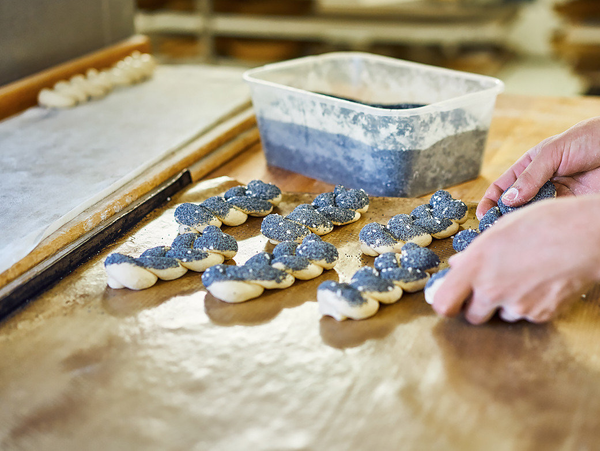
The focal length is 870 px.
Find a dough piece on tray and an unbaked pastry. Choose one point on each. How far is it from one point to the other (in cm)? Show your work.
Dough piece on tray: pixel (272, 269), depth ≈ 71.4 cm
Unbaked pastry: pixel (415, 226), depth ≈ 78.2 cm
Difference in the image plane ≈ 12.7 cm
Depth difference = 78.2 − 71.4 = 6.8 cm
Straight-line distance = √(difference in the image plane² + depth difference²) = √(12.7² + 6.8²) = 14.4 cm
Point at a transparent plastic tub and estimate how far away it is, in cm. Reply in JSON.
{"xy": [369, 130], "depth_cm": 84.2}
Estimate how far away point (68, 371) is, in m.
0.634
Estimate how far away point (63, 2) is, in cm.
115.7
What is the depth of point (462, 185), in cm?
91.0
